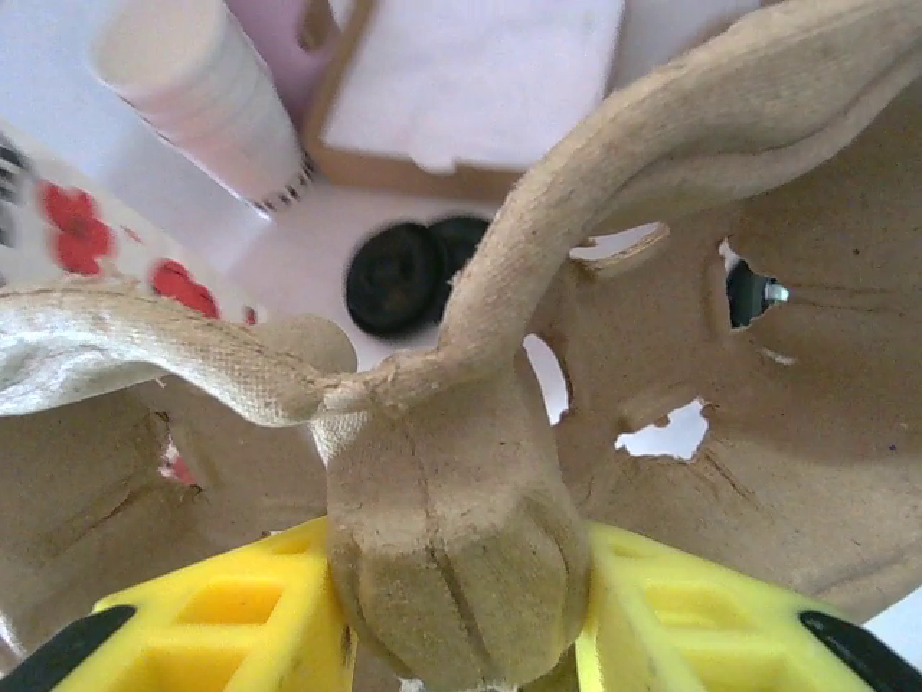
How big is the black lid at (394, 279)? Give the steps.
Physical size ≈ 8.0 cm
Endpoints: (346, 296), (449, 262)
Size in pixels = √((449 - 346)² + (296 - 262)²) = 108 px
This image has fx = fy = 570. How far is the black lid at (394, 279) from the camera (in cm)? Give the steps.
Distance from the camera = focal length × physical size / size in pixels = 570 × 8.0 / 108 = 42.2 cm
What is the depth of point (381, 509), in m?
0.071
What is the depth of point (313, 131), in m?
0.430
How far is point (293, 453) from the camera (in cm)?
11.7
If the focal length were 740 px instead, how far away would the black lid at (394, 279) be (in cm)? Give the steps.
Distance from the camera = focal length × physical size / size in pixels = 740 × 8.0 / 108 = 54.8 cm
